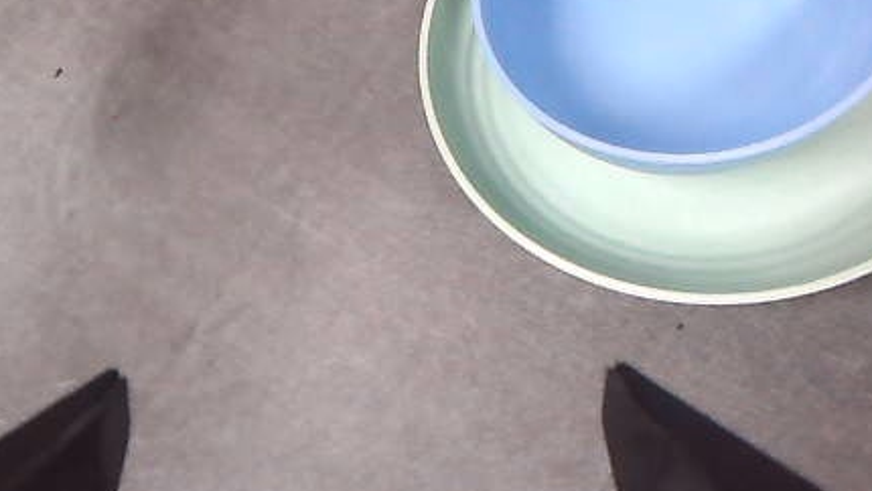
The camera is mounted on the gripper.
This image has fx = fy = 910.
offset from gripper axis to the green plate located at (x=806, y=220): 15 cm right / 5 cm down
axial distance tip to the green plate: 18 cm
